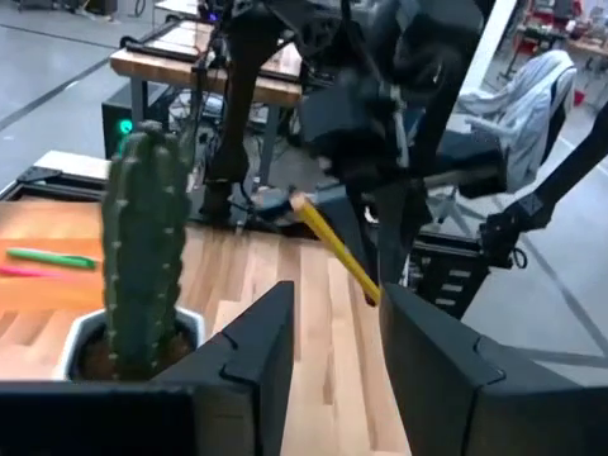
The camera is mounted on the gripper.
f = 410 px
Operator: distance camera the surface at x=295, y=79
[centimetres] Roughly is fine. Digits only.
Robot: 177
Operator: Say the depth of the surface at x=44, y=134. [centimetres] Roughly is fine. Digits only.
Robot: 270
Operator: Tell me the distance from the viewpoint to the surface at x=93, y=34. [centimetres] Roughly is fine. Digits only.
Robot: 472
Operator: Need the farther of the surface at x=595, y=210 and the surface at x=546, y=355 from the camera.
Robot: surface at x=595, y=210
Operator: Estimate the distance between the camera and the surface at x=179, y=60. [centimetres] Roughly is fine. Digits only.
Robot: 176
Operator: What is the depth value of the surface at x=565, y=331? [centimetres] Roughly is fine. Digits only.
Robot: 213
